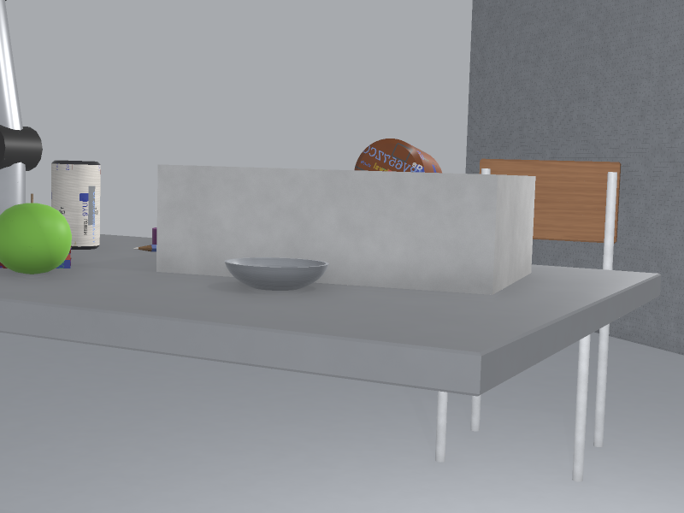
[request] For this image, determine the depth of the bowl near x=276, y=274.
[A] 0.96 m
[B] 2.03 m
[C] 4.30 m
[reply] A
[request] the spot at x=484, y=37 further from lens than the can near x=78, y=199
[A] Yes
[B] No
[reply] A
[request] Between the can near x=78, y=199 and the bowl near x=276, y=274, what's the distance?
[A] 0.52 m
[B] 0.77 m
[reply] A
[request] what is distance of the spot at x=395, y=272 to the camera
[A] 0.68 m
[B] 1.04 m
[reply] B
